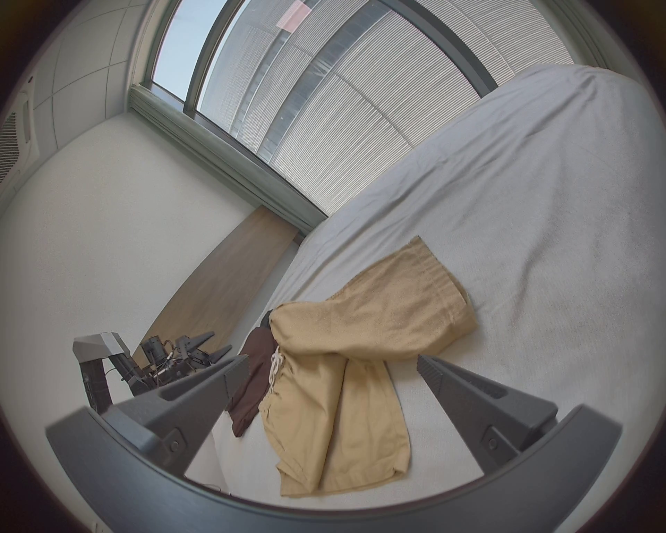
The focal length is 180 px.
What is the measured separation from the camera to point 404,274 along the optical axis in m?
0.294

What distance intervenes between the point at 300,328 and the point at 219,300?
835 mm

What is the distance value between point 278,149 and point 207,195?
67.1 centimetres

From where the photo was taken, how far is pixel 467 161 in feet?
1.076

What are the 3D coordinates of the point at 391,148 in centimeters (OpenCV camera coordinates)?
(36.3, -72.9, 96.7)

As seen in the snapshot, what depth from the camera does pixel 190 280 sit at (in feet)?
2.911

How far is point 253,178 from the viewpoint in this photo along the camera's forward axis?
1202 mm

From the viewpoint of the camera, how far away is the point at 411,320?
0.210 m

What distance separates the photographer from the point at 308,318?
36.9cm

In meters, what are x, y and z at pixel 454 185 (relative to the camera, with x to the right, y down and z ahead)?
(0.264, -0.176, 0.326)

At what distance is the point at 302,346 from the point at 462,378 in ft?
0.930

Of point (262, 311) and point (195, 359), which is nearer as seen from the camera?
point (195, 359)

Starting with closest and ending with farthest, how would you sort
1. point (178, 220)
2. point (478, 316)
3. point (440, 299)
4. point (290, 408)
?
point (478, 316)
point (440, 299)
point (290, 408)
point (178, 220)

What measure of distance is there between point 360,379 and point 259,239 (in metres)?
1.240

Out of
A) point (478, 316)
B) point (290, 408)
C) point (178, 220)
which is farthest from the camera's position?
point (178, 220)

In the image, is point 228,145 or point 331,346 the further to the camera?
point 228,145

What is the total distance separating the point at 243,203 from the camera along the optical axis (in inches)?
55.51

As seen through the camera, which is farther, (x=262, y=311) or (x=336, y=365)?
(x=262, y=311)

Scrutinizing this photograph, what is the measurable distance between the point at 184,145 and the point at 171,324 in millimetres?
1437

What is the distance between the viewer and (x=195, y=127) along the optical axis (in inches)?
37.99

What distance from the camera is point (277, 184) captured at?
4.084 feet

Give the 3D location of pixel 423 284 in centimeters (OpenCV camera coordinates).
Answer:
(13.4, 2.6, 24.8)

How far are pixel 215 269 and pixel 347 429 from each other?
112.4 cm
